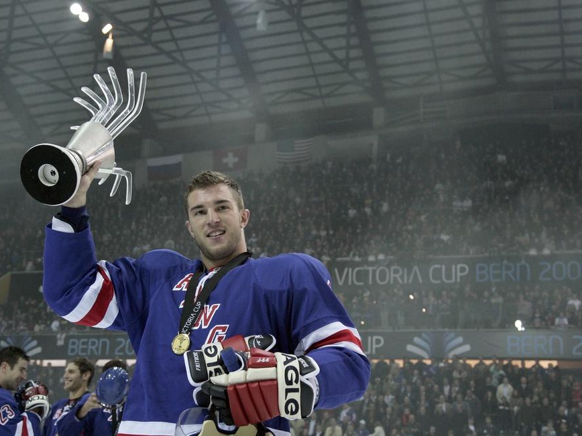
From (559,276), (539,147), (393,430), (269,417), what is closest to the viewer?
(269,417)

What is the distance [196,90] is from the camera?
83.3 feet

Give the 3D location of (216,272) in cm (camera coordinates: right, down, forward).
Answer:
(-23, 17, 225)

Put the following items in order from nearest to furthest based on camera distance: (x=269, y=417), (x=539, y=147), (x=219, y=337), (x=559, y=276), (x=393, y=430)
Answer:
(x=269, y=417) < (x=219, y=337) < (x=393, y=430) < (x=559, y=276) < (x=539, y=147)

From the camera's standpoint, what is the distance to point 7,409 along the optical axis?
16.6ft

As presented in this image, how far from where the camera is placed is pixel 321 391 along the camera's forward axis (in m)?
1.84

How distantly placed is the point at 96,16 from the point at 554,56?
1448 centimetres

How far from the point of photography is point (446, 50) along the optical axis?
22.9m

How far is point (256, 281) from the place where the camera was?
2159mm

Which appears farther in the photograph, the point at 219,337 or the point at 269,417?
the point at 219,337

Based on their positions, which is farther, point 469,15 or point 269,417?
point 469,15

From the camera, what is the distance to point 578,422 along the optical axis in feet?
44.9

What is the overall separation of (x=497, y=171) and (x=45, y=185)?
21281mm

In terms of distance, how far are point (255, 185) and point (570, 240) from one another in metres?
11.0

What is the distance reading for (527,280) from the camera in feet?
59.7

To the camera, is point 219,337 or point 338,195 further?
point 338,195

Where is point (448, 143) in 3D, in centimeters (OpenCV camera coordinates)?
(526, -249, 2403)

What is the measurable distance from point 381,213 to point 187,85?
8.26 meters

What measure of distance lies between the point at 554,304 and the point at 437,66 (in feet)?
32.1

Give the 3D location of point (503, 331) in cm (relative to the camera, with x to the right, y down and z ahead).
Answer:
(501, 267, 1686)

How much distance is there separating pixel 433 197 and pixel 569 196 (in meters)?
3.92

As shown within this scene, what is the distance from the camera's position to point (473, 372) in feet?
50.2

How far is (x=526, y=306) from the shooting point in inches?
673
